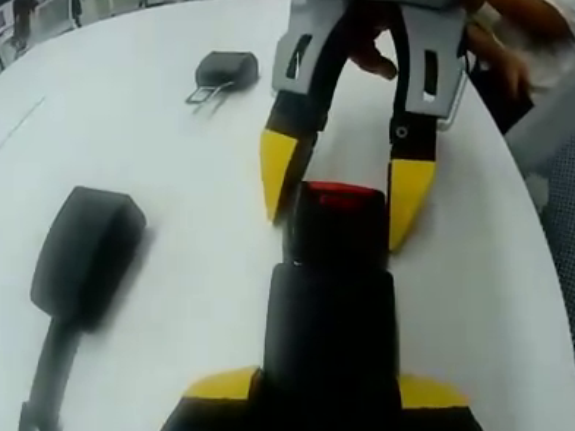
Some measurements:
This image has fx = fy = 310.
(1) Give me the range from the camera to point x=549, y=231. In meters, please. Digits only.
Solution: 0.178
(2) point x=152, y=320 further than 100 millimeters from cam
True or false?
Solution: True.
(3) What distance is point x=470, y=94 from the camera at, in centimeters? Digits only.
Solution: 28.2
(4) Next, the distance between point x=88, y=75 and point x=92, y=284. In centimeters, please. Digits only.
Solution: 34.7
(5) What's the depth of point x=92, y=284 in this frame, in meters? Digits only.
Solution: 0.133
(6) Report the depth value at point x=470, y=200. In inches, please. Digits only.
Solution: 7.1
